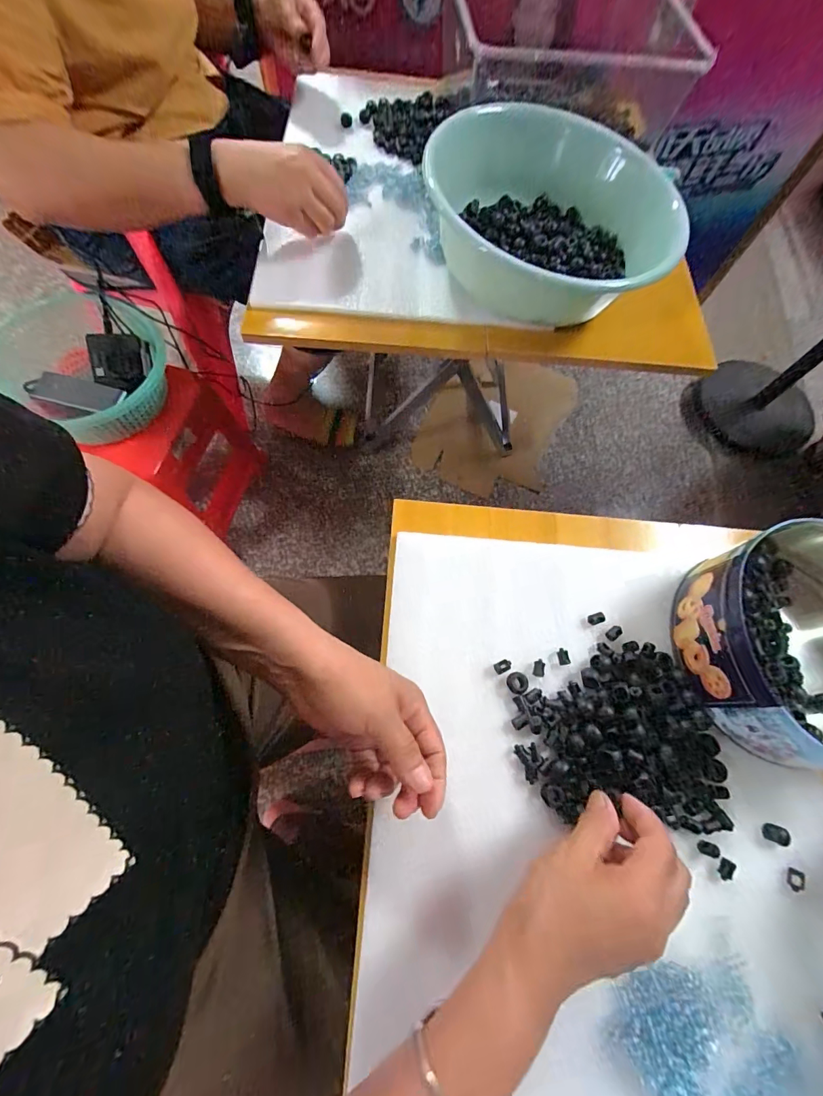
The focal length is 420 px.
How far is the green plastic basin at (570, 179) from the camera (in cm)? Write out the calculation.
Edges: (436, 214), (689, 216)
Real size ≈ 31.3 cm
Apparent size = √((689 − 436)² + (216 − 214)²) = 253 px
Depth = focal length × real size / apparent size = 420 × 31.3 / 253 = 52.0 cm
